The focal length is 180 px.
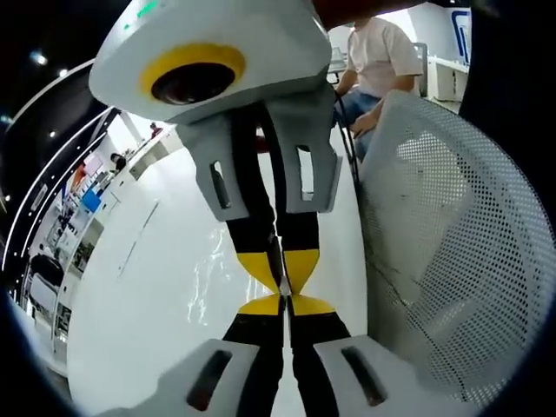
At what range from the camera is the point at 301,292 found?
0.197 meters

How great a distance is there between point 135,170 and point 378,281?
12.128 ft

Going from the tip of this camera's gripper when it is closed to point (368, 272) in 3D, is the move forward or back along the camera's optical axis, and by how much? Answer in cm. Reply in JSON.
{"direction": "forward", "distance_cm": 6.9}

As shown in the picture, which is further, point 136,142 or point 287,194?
point 136,142

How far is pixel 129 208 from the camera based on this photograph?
624 millimetres

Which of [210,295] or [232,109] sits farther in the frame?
[210,295]

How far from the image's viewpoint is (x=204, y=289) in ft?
0.785

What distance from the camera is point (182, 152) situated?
824 millimetres

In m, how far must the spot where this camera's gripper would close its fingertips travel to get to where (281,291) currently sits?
0.010

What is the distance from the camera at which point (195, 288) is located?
0.805ft

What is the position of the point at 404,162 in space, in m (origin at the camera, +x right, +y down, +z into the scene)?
(0.139, -0.053, 0.171)

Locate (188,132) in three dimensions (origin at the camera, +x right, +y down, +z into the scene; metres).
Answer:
(-0.049, -0.040, 0.081)

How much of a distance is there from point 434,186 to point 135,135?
6796mm

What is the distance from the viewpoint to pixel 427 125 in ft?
0.416

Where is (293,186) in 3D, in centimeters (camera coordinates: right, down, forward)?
(0.5, -1.1, 9.0)

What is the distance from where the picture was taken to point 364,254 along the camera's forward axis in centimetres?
20.2

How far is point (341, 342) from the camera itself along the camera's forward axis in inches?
2.05

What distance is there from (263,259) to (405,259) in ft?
0.489

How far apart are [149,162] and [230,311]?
3.649 m

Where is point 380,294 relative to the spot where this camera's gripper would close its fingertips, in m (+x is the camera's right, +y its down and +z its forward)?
(0.111, 0.045, 0.042)

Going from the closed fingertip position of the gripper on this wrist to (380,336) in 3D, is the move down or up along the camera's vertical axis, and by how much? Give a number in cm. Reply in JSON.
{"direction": "down", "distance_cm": 8.0}

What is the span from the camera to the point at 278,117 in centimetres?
7.5

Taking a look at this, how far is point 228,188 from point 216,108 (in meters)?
0.043

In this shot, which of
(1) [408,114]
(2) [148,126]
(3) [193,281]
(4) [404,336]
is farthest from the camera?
(2) [148,126]

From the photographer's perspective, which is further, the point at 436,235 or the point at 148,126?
the point at 148,126

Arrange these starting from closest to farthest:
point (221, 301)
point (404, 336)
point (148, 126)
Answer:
point (404, 336)
point (221, 301)
point (148, 126)

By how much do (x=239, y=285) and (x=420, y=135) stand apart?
284 mm
